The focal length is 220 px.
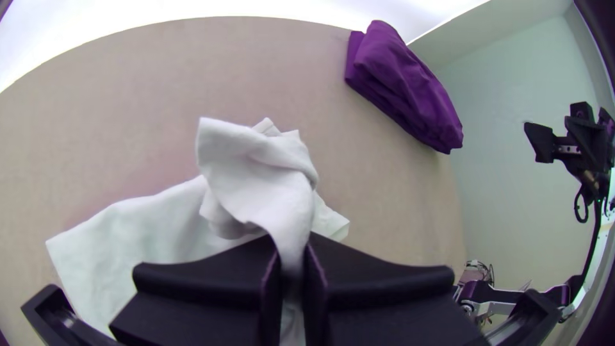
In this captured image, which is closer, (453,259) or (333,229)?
(333,229)

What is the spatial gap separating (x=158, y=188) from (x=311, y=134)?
19.7 cm

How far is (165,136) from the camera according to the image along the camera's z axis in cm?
19.8

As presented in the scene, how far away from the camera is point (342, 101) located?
0.333 m

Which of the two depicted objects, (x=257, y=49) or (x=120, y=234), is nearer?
(x=120, y=234)

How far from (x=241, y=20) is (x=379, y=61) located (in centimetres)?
22.5

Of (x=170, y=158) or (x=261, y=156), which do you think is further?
(x=170, y=158)

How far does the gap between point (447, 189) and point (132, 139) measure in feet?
2.207

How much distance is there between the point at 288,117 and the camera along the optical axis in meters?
0.277

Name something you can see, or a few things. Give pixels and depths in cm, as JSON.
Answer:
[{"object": "light t-shirt", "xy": [250, 173], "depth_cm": 10.4}]

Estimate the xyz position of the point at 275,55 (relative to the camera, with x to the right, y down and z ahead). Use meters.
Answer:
(-0.024, -0.176, 0.285)

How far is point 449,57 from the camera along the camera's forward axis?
1063mm

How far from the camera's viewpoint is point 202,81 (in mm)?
227

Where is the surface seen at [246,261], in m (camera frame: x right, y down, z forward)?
(-0.013, 0.025, 0.061)

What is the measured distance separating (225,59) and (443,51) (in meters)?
1.465

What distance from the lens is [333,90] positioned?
329 mm

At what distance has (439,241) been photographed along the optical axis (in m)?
0.435

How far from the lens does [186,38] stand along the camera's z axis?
223mm
